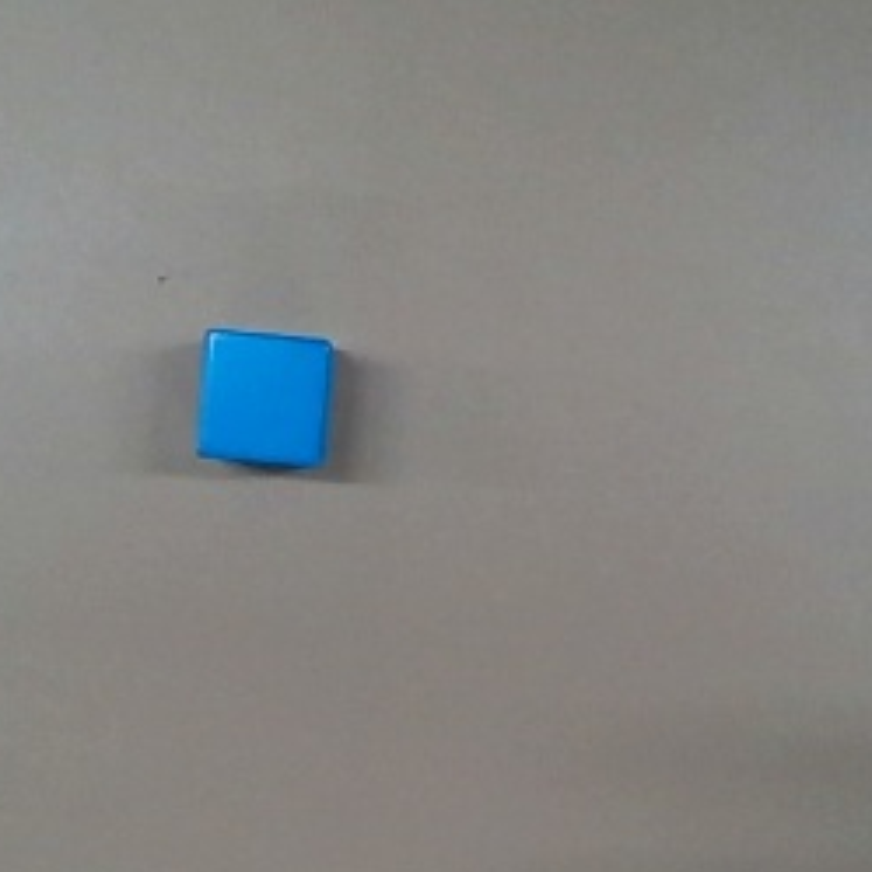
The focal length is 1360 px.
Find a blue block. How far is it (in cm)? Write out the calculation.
Position in the image: (267, 383)
Opposite edges: (199, 395), (332, 404)
Size in the image = √((332 - 199)² + (404 - 395)²) = 133 px
Physical size ≈ 5.2 cm
Depth = focal length · physical size / size in the image = 1360 · 5.2 / 133 = 53.2 cm
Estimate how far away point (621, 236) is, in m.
0.575
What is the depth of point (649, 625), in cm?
59.5
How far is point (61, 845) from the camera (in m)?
0.597
